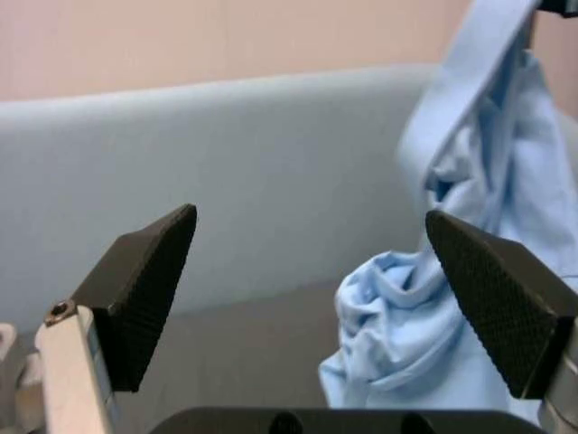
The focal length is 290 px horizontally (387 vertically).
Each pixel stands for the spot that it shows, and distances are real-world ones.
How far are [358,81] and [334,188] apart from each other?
190 mm

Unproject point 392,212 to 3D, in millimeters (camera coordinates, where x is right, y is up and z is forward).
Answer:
(274, 13, 741)

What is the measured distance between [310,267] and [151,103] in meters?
0.45

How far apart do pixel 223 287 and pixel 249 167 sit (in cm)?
22.8

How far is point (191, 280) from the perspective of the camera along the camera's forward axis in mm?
695

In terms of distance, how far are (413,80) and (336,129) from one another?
20.2cm

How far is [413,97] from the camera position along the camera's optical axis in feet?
2.24

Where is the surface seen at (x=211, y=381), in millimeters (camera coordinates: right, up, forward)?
(-116, -192, 459)

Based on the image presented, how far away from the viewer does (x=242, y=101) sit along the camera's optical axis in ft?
1.97

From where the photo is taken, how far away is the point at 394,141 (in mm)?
700

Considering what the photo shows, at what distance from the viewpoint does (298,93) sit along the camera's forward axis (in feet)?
2.04

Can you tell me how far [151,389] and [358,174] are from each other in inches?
21.31

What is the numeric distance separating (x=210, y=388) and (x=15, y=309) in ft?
1.70

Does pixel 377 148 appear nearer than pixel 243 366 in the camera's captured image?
No

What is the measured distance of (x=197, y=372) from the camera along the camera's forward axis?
477 millimetres

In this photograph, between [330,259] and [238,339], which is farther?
[330,259]

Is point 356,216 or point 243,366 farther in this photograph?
point 356,216

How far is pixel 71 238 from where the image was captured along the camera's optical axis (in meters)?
0.62

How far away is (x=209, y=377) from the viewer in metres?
0.47

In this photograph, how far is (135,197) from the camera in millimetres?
627

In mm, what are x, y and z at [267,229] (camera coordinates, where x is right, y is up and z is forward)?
(-42, -19, 699)
